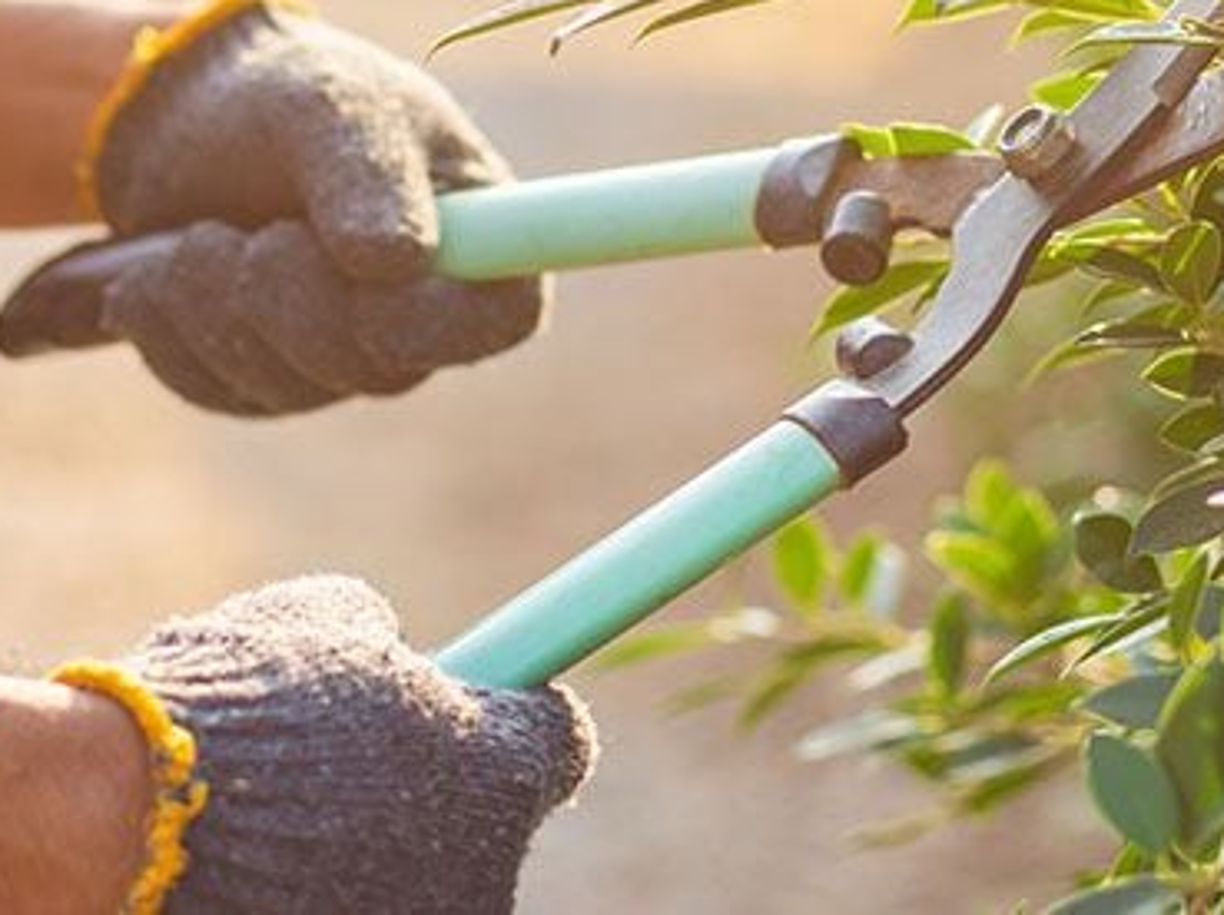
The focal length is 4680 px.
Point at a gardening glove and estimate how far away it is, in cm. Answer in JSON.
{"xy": [340, 760], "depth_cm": 108.4}
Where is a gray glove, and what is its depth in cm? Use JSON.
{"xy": [296, 220], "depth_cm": 140.0}
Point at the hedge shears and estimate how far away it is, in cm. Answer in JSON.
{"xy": [966, 197], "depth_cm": 120.6}
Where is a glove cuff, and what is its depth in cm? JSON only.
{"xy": [150, 64], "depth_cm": 146.1}
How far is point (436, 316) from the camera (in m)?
1.366
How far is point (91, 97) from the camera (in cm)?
148.4
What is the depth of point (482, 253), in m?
1.345
